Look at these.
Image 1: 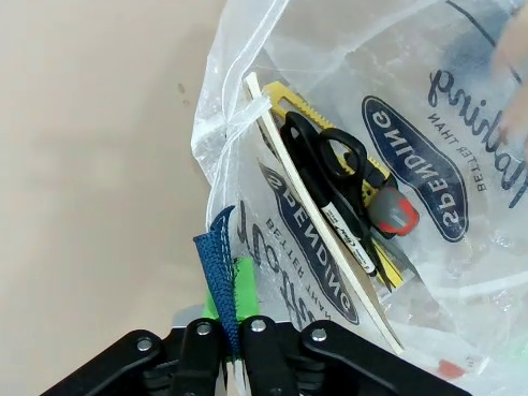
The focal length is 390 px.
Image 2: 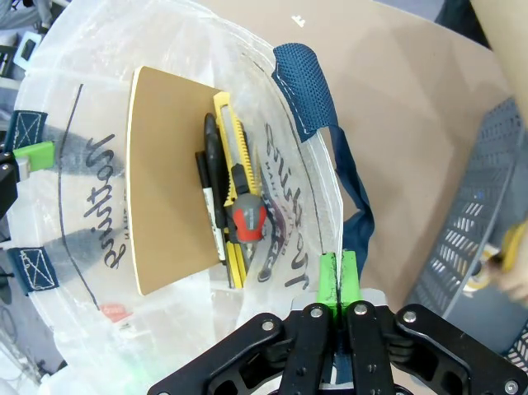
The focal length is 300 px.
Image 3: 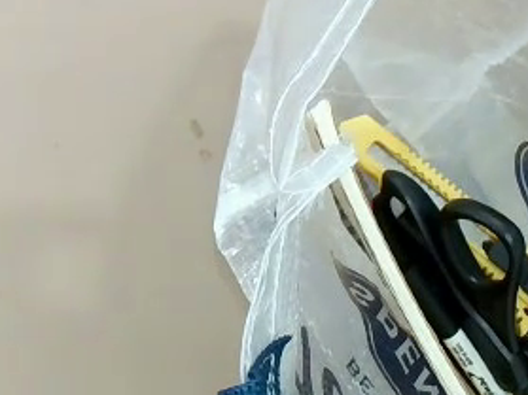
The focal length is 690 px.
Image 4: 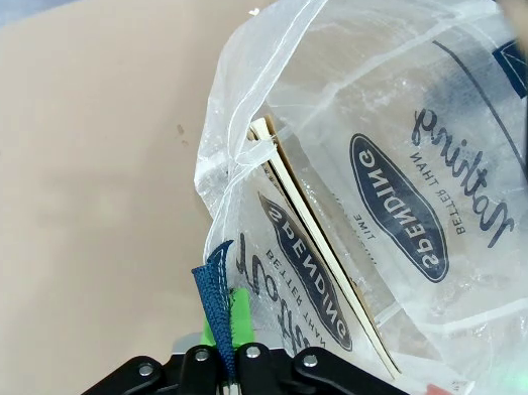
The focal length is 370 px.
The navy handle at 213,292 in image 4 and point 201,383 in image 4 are 3.9 cm apart.
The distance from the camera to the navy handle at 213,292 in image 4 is 12.3 cm.
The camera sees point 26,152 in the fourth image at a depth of 30.9 cm.
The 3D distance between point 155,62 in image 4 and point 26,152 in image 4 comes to 15.7 cm.
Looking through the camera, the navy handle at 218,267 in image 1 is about 12.3 cm away.
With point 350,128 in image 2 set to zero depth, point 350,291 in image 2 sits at -25.2 cm.
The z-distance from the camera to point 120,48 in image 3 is 35.6 cm.
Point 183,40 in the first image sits 33.3 cm from the camera.
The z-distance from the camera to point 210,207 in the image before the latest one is 35.2 cm.
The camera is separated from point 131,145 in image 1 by 33.3 cm.
